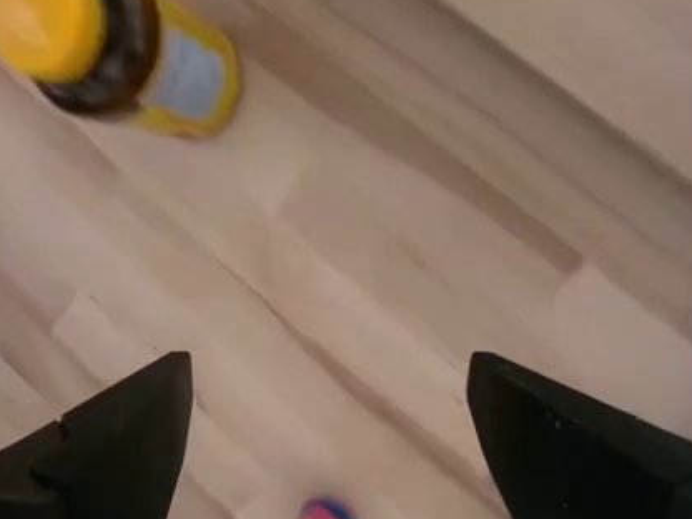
Sideways, where's the yellow cap at x=47, y=9 compared to the fingertips? 104 millimetres to the left
In the direction the gripper is pointing, how far off is the yellow cap at x=47, y=9? about 135 millimetres
vertical offset of the yellow cap at x=47, y=9 from the tool axis in the end effector's frame? 81 millimetres up
